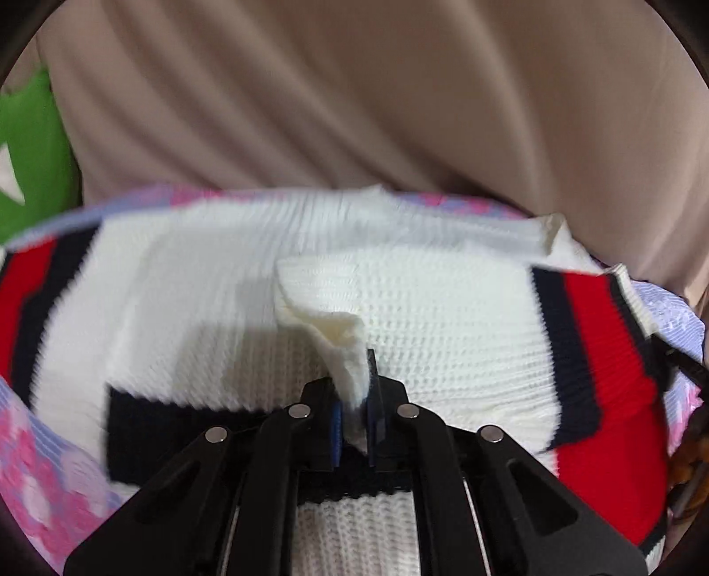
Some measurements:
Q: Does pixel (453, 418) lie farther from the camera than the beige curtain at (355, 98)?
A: No.
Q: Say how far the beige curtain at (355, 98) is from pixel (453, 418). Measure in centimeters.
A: ~20.7 centimeters.
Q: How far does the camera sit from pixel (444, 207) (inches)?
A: ~9.1 inches.
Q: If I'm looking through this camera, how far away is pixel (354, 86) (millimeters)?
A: ~152 millimeters.
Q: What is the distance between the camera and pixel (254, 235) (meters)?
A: ~0.191 meters.
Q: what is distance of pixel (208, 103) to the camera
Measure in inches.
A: ~6.0 inches.
